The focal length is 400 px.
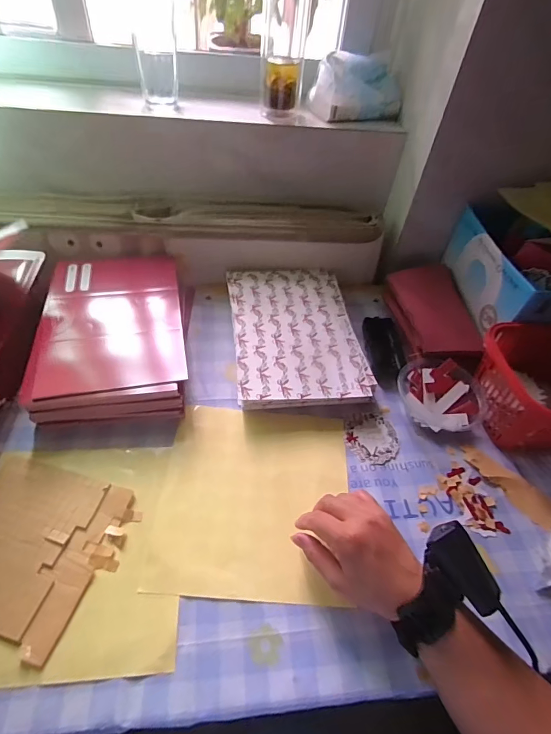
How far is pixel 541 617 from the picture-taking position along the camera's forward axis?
1.320 feet

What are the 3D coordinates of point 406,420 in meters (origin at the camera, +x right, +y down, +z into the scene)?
(0.178, 0.073, 0.540)

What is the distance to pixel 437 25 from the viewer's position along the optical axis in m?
0.537

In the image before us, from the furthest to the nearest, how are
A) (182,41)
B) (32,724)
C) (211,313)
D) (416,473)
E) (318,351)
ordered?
1. (182,41)
2. (211,313)
3. (318,351)
4. (416,473)
5. (32,724)

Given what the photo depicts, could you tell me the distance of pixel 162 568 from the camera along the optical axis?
0.396m

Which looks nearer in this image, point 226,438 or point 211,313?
point 226,438

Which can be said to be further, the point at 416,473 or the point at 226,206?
the point at 226,206

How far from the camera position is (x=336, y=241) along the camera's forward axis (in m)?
0.669

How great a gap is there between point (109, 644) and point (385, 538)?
0.866ft

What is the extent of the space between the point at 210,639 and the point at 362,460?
254 mm

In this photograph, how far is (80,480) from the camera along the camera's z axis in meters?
0.447

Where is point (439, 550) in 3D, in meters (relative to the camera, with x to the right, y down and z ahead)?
(0.143, 0.160, 0.346)

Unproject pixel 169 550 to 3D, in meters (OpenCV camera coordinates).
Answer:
(-0.109, 0.188, 0.407)

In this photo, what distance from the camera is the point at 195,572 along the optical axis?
396 millimetres

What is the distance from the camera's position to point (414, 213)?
25.51 inches

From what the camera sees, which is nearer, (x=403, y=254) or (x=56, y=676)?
(x=56, y=676)

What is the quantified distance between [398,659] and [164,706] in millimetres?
208

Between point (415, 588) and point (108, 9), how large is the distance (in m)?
1.116

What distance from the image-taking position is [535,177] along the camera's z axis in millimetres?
592

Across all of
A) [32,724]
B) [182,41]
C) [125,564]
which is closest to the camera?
[32,724]

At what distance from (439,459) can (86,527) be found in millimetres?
424

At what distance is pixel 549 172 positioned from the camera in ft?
1.909

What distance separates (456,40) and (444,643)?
659mm
